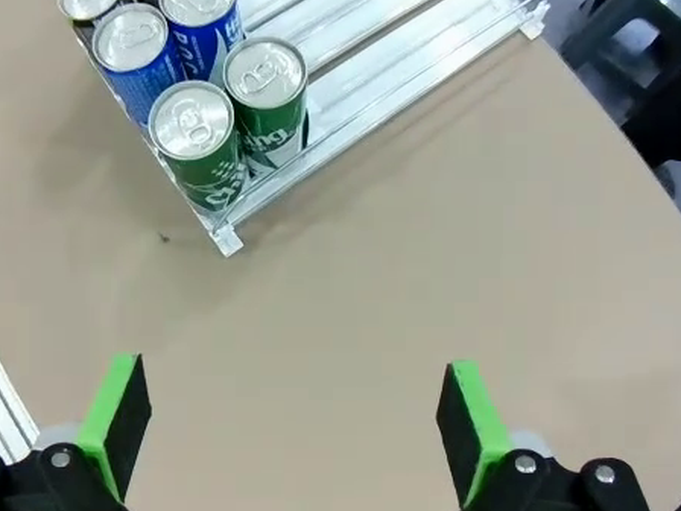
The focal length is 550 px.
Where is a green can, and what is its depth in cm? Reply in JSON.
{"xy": [195, 136], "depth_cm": 31.8}
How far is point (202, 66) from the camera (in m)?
0.39
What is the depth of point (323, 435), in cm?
40.5
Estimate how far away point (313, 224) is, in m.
0.45
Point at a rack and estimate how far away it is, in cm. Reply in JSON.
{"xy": [386, 3], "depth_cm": 49.1}
